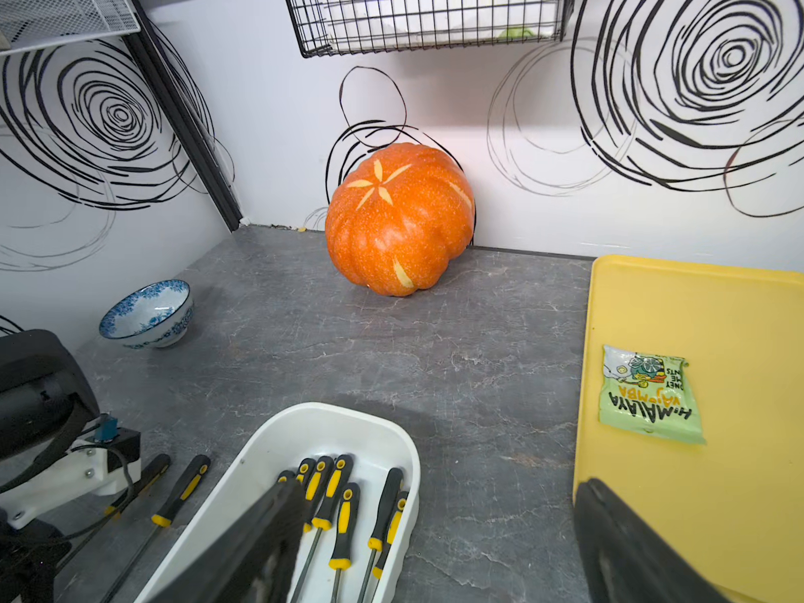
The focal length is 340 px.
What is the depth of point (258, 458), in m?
0.312
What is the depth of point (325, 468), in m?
0.329
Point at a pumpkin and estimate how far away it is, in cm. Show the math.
Location: (399, 226)
Endpoints: (349, 279), (451, 159)
Apparent size = √((451 − 349)² + (279 − 159)²) = 157 px
True size ≈ 21.5 cm
Depth = focal length × true size ÷ apparent size = 340 × 21.5 ÷ 157 = 46.6 cm
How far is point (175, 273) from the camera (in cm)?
71.5
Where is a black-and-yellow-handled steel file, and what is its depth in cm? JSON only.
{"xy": [338, 562], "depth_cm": 27.6}
